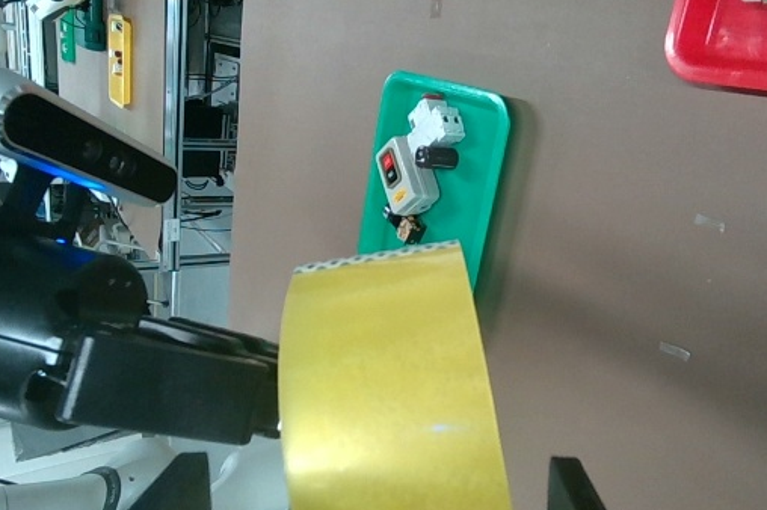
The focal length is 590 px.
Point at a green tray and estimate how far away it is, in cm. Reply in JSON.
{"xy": [461, 210], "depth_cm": 77.9}
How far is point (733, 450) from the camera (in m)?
0.528
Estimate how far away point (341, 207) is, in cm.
103.9
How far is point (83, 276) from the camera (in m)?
0.256
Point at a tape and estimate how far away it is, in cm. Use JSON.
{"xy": [391, 436], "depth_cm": 13.6}
